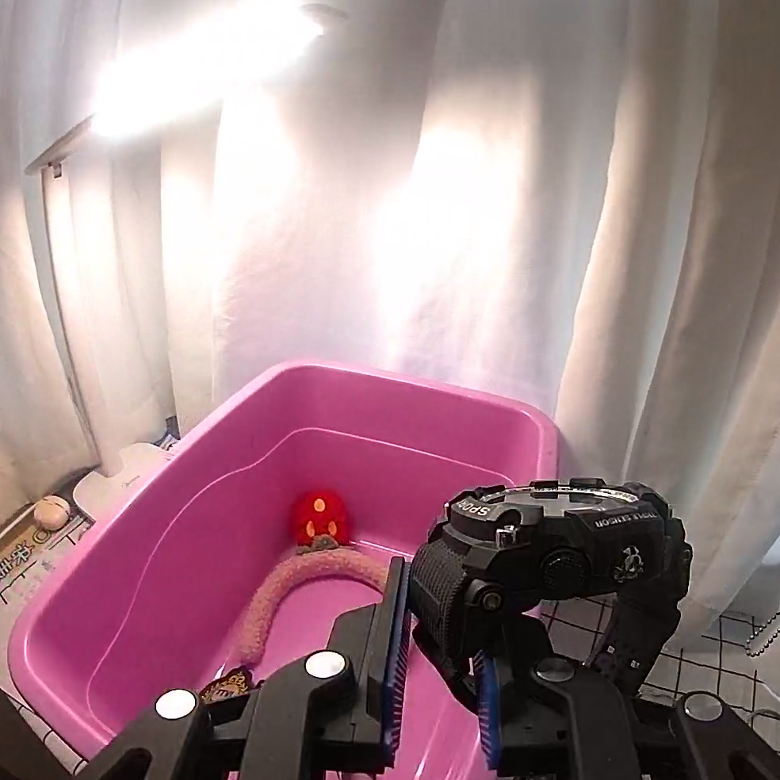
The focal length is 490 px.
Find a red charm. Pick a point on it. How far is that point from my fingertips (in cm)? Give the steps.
Where the fingertips would meet: pixel (440, 577), depth ≈ 13.1 cm
Red charm: pixel (319, 513), depth ≈ 46.3 cm
Ahead = object depth - fingertip depth = 46.3 - 13.1 = 33.2 cm
Right of the fingertips ≈ -11.9 cm
Down from the fingertips ≈ 2.6 cm
Total distance = sqrt(ahead^2 + right^2 + down^2) = sqrt(33.2^2 + (-11.9)^2 + 2.6^2) = 35.4 cm
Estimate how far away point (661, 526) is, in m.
0.090
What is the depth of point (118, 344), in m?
0.485
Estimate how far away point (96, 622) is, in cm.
22.8
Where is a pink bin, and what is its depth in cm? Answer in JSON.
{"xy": [133, 620], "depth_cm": 26.4}
